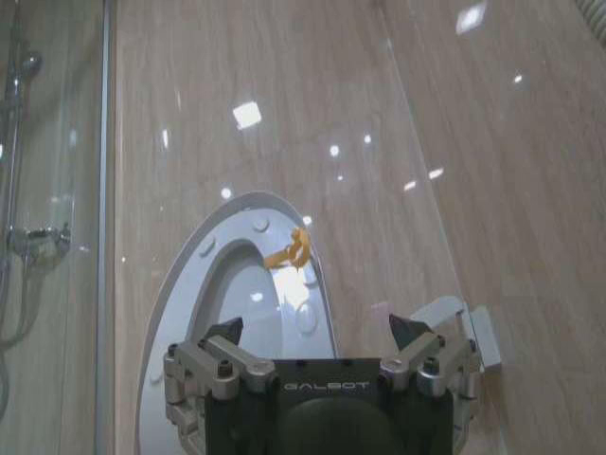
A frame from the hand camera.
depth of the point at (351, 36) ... 103.3 cm
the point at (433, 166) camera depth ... 76.3 cm
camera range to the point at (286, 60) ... 107.3 cm
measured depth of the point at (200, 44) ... 116.0 cm
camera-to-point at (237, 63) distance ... 111.1 cm
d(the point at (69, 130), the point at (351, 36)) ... 110.7 cm
